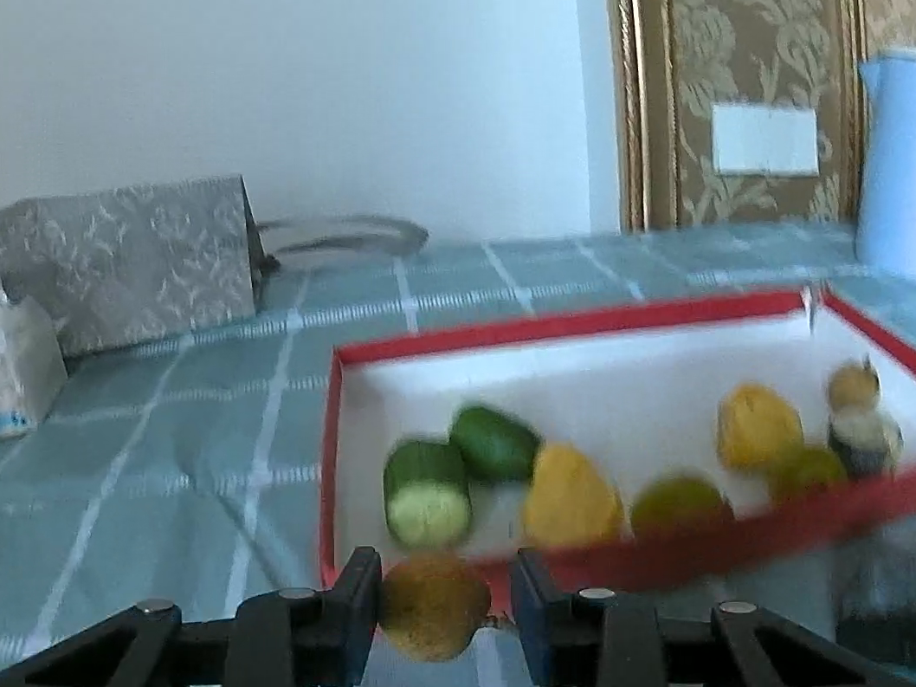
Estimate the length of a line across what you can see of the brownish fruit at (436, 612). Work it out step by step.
Real size ≈ 2.4 cm
Edge pixels: (432, 661), (441, 553)
Apparent size = sqrt((441 - 432)^2 + (661 - 553)^2) = 108 px
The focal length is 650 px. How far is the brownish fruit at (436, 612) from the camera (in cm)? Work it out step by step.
Distance = focal length * real size / apparent size = 650 * 2.4 / 108 = 14.4 cm
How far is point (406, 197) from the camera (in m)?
0.792
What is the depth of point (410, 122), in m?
0.751
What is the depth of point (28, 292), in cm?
44.3
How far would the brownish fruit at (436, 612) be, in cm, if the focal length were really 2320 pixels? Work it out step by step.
Distance = focal length * real size / apparent size = 2320 * 2.4 / 108 = 51.6 cm
